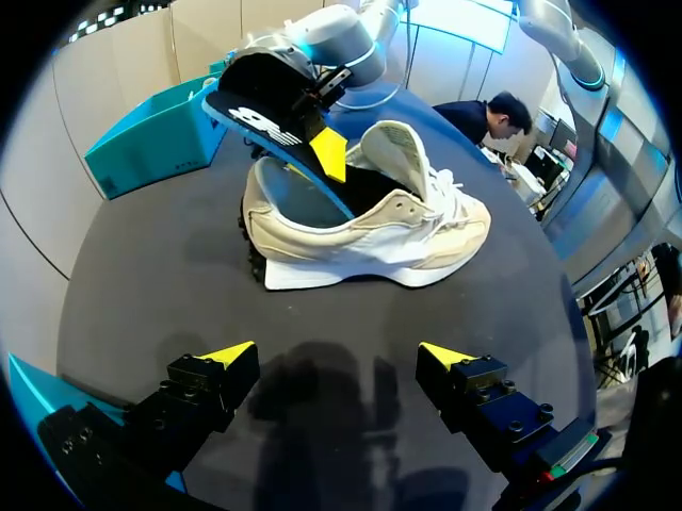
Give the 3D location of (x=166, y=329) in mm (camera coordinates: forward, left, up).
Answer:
(190, 192, -77)

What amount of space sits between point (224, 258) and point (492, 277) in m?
0.346

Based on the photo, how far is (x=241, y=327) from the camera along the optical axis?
203 mm

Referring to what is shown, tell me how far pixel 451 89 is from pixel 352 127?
2071mm

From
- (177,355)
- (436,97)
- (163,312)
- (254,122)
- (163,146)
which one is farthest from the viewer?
(436,97)

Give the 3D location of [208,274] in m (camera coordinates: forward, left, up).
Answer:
(0.231, 0.152, -0.015)

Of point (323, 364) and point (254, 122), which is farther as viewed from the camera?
point (323, 364)

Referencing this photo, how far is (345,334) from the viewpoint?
8.21 inches

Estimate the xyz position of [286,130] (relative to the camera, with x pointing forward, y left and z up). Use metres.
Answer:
(0.148, 0.040, 0.099)

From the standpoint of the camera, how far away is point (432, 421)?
0.163 meters

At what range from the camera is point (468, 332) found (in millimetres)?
213

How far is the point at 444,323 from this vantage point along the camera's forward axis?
0.219m

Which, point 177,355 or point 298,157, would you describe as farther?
point 177,355

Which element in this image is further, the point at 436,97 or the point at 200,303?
the point at 436,97

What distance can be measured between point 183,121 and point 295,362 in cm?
39.2

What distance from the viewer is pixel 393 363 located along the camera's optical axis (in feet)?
0.639

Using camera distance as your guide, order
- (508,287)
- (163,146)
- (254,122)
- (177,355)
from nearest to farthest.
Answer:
(254,122) → (177,355) → (508,287) → (163,146)

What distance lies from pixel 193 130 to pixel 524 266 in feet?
1.921

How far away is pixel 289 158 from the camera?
0.126 m

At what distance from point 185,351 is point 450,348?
0.277 meters

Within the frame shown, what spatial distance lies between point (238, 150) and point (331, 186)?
338mm

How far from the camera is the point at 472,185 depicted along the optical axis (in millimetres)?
363

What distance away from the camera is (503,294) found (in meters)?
0.241
